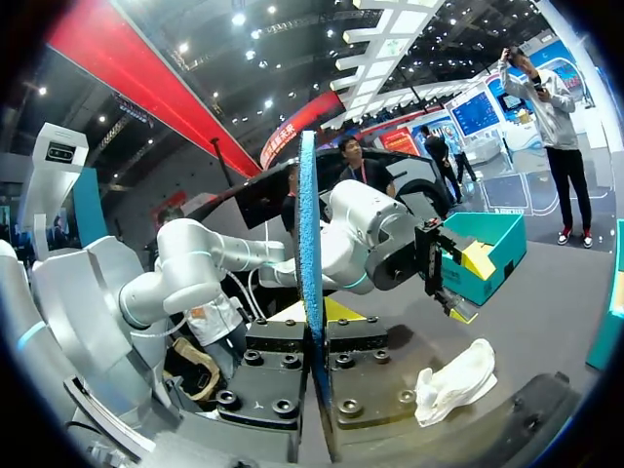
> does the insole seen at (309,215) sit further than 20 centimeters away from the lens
No.
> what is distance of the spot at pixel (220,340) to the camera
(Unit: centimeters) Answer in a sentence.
From the lens, the spot at pixel (220,340) is about 115.1 centimeters away.
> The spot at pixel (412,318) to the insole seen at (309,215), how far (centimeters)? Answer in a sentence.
Going straight from the spot at pixel (412,318) to the insole seen at (309,215) covers 61.9 centimeters.
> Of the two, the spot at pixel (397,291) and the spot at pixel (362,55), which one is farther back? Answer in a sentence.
In terms of distance to the camera, between the spot at pixel (397,291) and the spot at pixel (362,55) the larger belongs to the spot at pixel (362,55).
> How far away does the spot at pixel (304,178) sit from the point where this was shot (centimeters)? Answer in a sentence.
The spot at pixel (304,178) has a depth from the camera of 10.2 centimeters.
